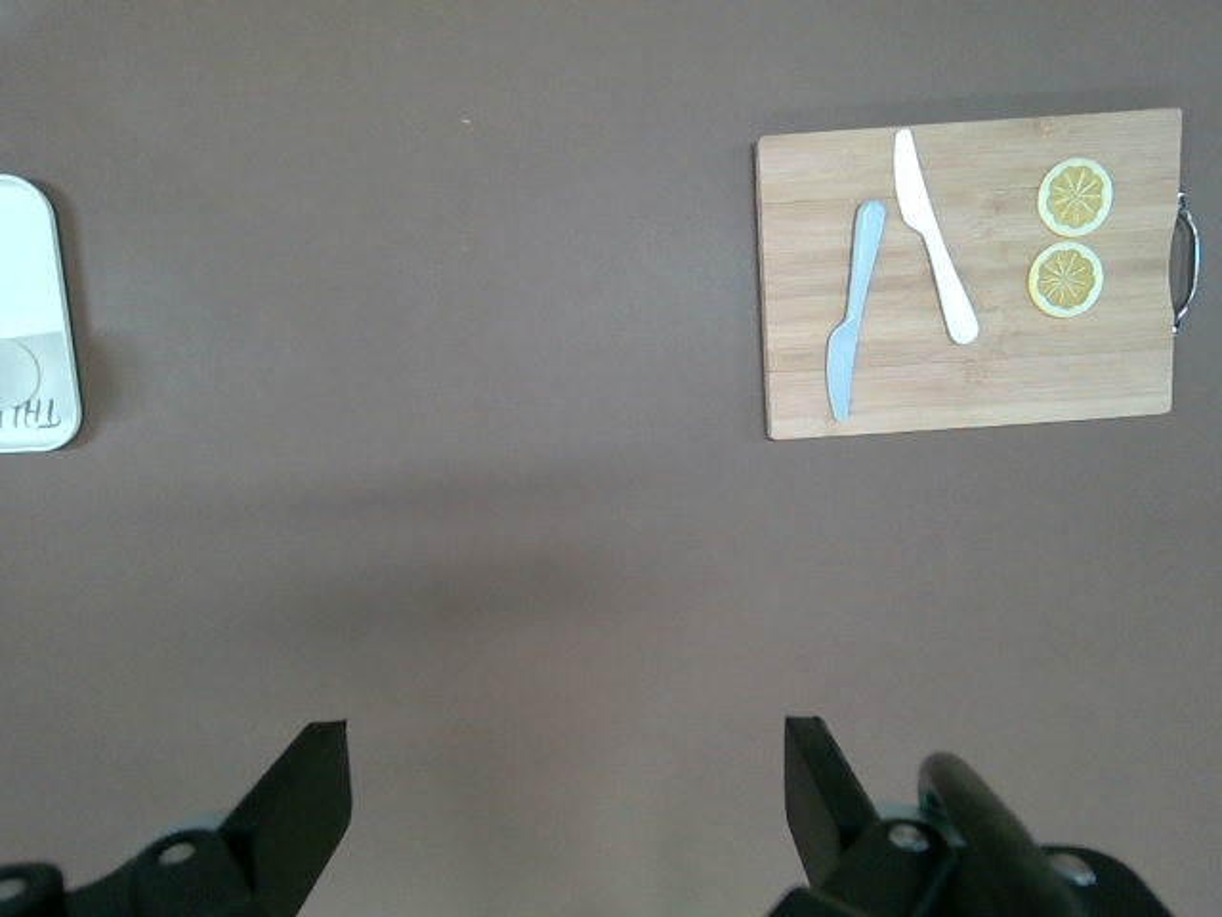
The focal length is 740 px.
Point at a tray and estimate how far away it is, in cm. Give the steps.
Location: (29, 228)
Endpoints: (42, 191), (42, 451)
Size in the image = 451 - 191 = 260 px
Actual size ~ 21.1 cm
Depth = focal length * actual size / size in the image = 740 * 21.1 / 260 = 60.1 cm
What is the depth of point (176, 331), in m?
0.608
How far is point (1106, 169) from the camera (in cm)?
58.1
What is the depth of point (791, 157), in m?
0.577
